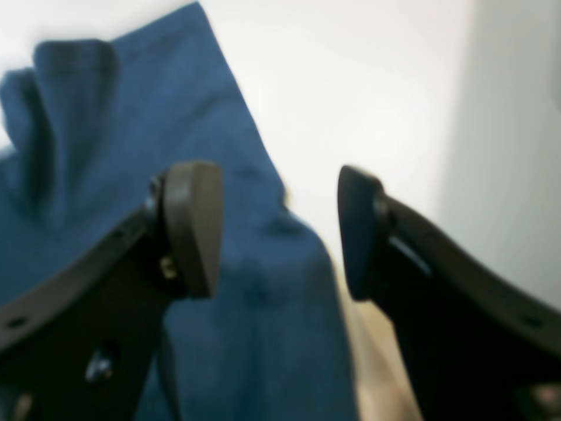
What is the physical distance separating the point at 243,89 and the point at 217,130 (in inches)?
1.26

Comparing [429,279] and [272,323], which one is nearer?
[429,279]

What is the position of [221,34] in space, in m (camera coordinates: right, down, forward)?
(-0.039, -0.116, 0.210)

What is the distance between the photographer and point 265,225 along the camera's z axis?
20.2 centimetres

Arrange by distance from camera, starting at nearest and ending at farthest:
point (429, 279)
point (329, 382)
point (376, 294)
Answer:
1. point (429, 279)
2. point (376, 294)
3. point (329, 382)

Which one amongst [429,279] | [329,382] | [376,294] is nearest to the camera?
[429,279]

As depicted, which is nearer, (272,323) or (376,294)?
(376,294)

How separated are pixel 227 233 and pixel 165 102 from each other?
9.3 centimetres

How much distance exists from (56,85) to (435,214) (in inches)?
10.05

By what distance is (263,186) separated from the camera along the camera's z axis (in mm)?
203

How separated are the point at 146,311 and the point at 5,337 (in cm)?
3.5

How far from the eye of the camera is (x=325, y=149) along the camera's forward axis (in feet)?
0.684

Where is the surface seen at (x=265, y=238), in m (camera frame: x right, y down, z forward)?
(-0.010, 0.018, 0.201)

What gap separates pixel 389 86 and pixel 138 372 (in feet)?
0.699

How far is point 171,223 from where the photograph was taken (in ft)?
0.264

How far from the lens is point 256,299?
19.6cm

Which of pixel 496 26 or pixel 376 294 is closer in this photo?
pixel 376 294

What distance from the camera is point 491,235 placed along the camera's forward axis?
0.678 feet

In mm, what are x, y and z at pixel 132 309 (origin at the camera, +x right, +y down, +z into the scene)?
(-35, 24, 76)

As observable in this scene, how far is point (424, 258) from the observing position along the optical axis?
70 millimetres

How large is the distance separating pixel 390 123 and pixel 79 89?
20.1cm

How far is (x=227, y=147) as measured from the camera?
0.204m

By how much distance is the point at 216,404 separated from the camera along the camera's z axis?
18.6cm
